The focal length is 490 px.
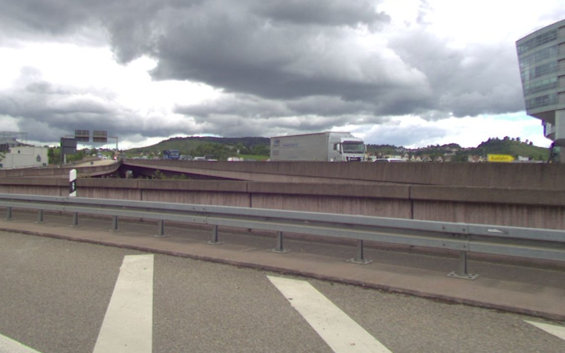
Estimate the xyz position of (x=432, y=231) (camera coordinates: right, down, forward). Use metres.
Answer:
(1.69, 0.61, 5.82)

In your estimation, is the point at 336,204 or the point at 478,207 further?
the point at 336,204

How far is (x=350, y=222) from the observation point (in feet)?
20.9

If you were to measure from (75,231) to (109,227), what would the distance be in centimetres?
69

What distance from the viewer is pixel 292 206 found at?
8484 millimetres

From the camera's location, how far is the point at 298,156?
51.2 metres

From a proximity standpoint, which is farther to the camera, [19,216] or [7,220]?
[19,216]

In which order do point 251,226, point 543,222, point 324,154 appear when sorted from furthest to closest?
1. point 324,154
2. point 251,226
3. point 543,222

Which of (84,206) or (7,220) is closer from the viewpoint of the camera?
(84,206)

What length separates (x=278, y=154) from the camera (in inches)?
2195

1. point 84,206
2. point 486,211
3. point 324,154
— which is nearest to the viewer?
point 486,211

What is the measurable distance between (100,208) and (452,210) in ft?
20.6

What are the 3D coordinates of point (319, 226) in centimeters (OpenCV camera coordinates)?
(48, 66, 680)

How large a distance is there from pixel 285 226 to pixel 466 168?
544 inches

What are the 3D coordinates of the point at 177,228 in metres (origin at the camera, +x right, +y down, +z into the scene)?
(-2.16, 1.03, 9.98)

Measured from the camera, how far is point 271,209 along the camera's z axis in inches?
342

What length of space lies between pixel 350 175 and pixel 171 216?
61.4 ft

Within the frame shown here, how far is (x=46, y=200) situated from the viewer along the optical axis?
1008 centimetres

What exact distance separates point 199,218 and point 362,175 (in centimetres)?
1804

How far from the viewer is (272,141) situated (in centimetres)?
5734

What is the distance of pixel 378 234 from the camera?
244 inches

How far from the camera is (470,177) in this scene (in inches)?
737

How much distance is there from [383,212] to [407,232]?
1.49 m
